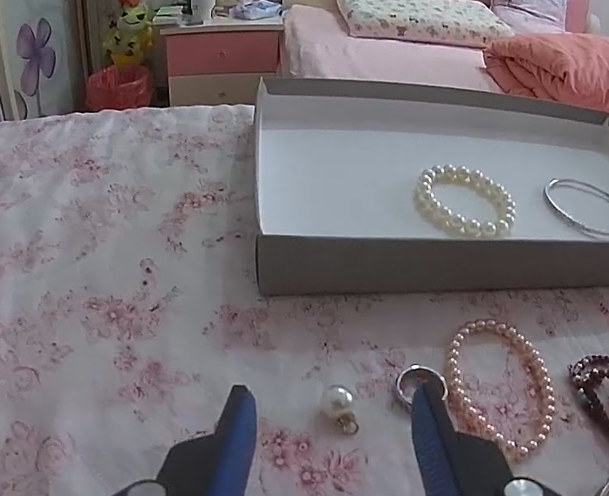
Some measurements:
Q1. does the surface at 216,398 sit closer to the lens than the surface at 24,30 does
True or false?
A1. true

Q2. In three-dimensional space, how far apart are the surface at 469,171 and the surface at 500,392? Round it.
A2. about 0.18 m

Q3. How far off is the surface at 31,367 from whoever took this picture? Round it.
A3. about 0.19 m

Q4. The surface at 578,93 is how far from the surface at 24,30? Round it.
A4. about 1.66 m

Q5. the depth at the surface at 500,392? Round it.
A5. about 0.19 m

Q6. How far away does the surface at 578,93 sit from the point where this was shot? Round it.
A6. about 1.06 m

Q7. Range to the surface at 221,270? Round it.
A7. about 0.25 m

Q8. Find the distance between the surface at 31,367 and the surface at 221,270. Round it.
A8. about 0.10 m

